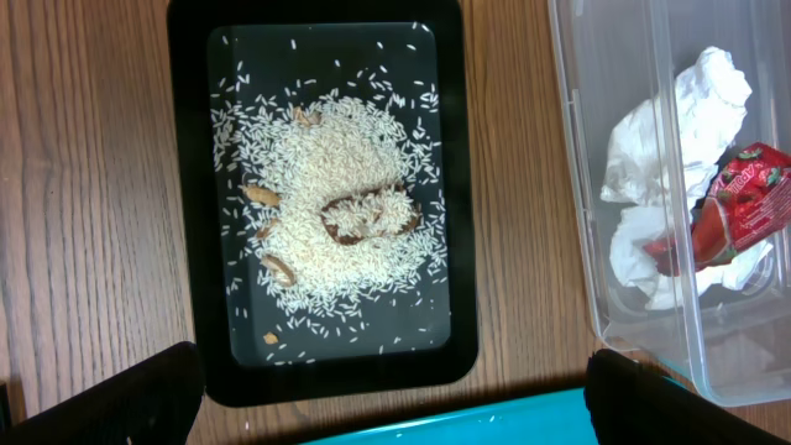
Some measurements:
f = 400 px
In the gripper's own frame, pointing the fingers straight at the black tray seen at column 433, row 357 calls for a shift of 1.1 inches to the right and 6.3 inches down.
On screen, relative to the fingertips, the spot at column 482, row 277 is higher.
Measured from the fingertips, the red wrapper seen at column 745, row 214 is 13.3 inches away.
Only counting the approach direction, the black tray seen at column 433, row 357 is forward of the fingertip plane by 6.5 inches.
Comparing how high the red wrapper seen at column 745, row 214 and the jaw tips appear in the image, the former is higher.
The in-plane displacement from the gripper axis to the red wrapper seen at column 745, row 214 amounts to 10.4 inches to the right and 2.1 inches down.
